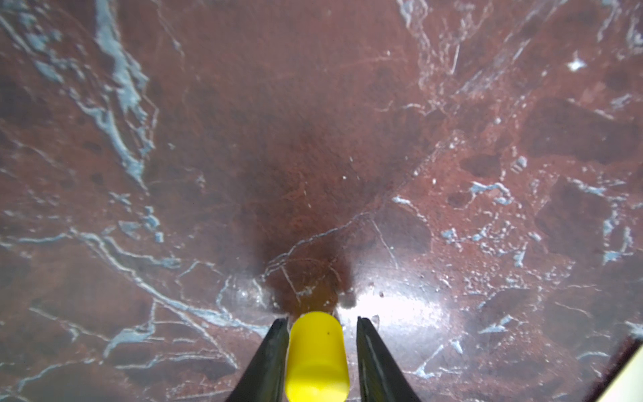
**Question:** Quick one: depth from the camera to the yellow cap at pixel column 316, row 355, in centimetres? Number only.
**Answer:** 8.5

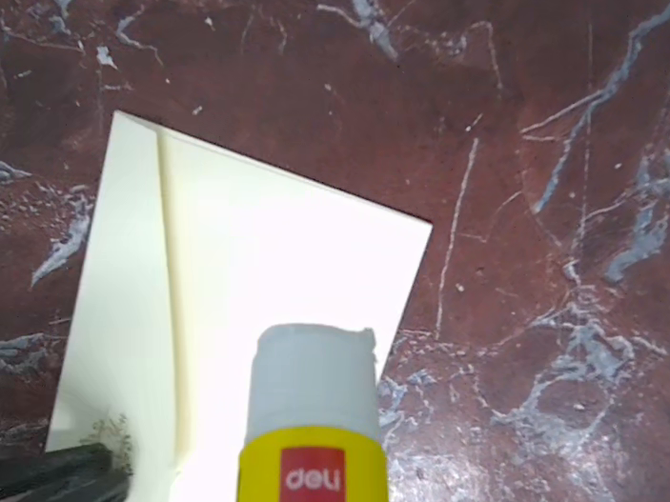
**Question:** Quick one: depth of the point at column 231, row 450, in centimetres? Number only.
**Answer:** 22.9

